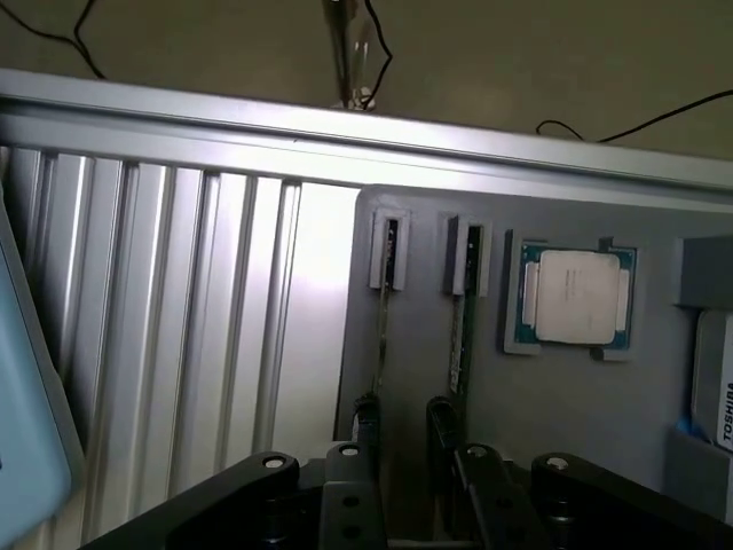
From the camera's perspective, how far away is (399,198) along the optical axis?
0.216 meters

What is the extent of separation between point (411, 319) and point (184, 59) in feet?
3.571

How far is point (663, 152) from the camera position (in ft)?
0.741

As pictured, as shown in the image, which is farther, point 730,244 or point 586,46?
point 586,46

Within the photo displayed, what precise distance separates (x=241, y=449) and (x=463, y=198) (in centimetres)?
16.5

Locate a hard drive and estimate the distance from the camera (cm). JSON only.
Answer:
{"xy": [719, 395], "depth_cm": 19.6}

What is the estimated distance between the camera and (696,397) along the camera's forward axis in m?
0.209

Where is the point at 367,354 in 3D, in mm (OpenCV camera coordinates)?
(1, 36, 218)

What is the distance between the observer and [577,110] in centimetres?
107.8

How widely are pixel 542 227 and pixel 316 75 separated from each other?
985 millimetres

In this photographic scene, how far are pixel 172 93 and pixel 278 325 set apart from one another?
0.125 meters

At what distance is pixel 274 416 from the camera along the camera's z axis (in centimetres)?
22.3

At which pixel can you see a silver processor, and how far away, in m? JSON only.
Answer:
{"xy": [574, 295], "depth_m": 0.205}

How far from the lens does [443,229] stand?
21.6 centimetres

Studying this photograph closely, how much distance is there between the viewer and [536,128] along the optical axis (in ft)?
3.526

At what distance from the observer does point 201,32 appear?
1.050 meters

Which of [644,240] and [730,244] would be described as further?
[644,240]

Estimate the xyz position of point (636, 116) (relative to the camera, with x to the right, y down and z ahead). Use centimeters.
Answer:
(65.7, -39.8, 108.2)
